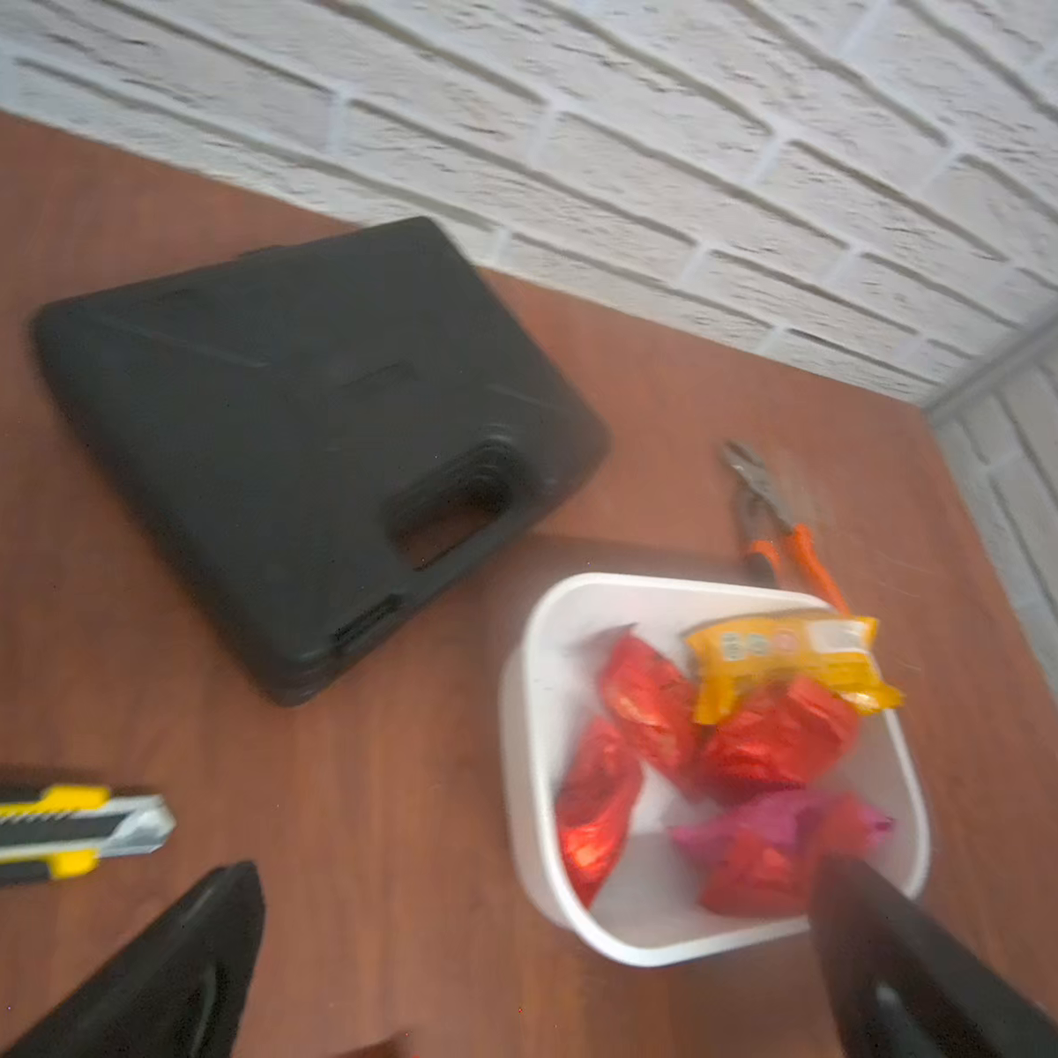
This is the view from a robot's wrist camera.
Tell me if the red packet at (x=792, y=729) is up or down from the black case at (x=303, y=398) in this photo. down
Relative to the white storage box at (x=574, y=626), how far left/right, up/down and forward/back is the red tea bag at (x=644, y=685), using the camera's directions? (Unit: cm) 4.1 right, 3.3 down and 0.8 forward
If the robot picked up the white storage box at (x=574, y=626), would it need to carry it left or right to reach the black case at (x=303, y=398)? left
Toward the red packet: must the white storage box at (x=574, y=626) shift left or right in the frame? right
